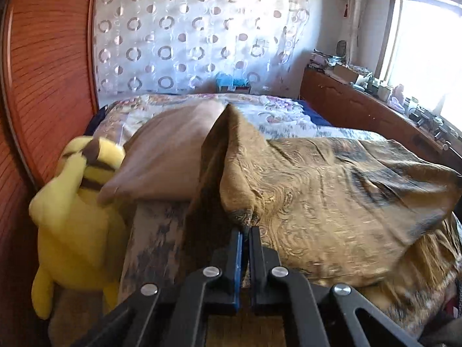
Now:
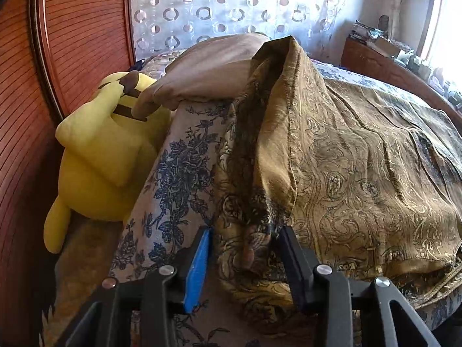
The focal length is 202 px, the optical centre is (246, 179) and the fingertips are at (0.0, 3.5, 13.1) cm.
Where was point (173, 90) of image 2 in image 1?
[130, 195]
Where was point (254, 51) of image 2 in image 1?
[204, 135]
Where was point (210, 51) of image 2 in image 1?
[164, 134]
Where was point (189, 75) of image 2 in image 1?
[143, 176]
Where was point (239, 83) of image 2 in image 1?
[191, 181]
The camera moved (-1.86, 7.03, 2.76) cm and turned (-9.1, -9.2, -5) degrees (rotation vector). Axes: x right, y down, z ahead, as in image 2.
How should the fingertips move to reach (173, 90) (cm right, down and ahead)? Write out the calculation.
Same point in image 1: (130, 195)
Lens distortion: too large to triangulate
Depth by eye: about 20.0 cm
Right of the camera: about -8.2 cm
Down from the camera: about -10.0 cm
Offset = (right, down, depth) - fingertips = (-8.2, -10.0, 20.0) - (0.0, 3.5, 13.1) = (-8.2, -13.5, 6.9) cm
Between the fingers? no
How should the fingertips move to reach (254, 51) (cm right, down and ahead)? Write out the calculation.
Same point in image 1: (204, 135)
Lens distortion: too large to triangulate
Depth by eye: about 25.6 cm
Right of the camera: about 1.2 cm
Down from the camera: about -18.9 cm
Offset = (right, down, depth) - fingertips = (1.2, -18.9, 25.6) - (0.0, 3.5, 13.1) = (1.2, -22.4, 12.5) cm
Between the fingers? no
